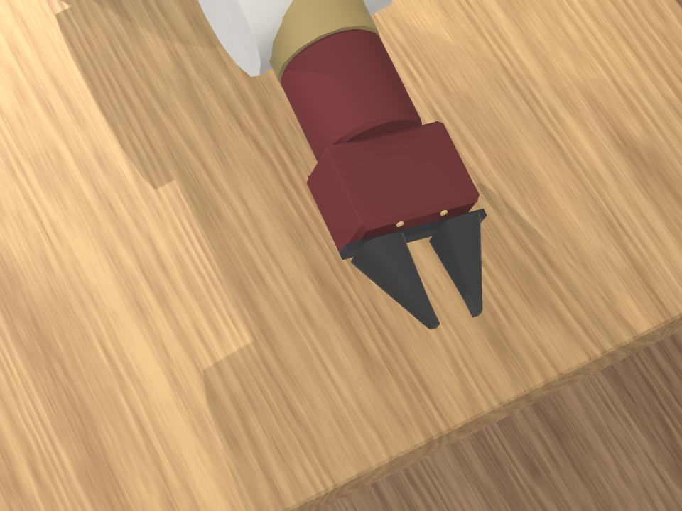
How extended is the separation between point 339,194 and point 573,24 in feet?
1.155

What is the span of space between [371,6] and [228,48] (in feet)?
0.355

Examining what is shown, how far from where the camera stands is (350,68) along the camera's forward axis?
1076 millimetres

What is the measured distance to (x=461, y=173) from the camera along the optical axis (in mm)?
1083

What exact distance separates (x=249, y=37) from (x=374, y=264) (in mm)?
183

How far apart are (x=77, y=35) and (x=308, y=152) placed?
0.220 metres

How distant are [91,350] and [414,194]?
0.281m

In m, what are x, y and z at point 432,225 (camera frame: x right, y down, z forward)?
(0.060, -0.020, 1.076)

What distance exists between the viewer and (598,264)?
1.209m

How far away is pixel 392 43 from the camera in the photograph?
4.299 ft

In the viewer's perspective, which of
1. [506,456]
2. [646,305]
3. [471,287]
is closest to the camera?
[471,287]

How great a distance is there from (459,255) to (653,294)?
20.2 centimetres

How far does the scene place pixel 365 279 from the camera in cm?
120.8

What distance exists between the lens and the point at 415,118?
1085 mm

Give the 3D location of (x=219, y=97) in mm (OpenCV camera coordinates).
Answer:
(-95, -124, 1290)

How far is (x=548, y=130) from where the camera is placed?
4.156 feet

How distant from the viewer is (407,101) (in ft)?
3.562

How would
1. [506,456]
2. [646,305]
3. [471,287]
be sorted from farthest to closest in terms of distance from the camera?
[506,456]
[646,305]
[471,287]

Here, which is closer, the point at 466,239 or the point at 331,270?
the point at 466,239

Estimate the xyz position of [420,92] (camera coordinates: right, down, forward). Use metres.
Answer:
(0.063, -0.128, 1.287)

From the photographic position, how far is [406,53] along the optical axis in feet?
4.282

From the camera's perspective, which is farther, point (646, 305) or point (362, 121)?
point (646, 305)
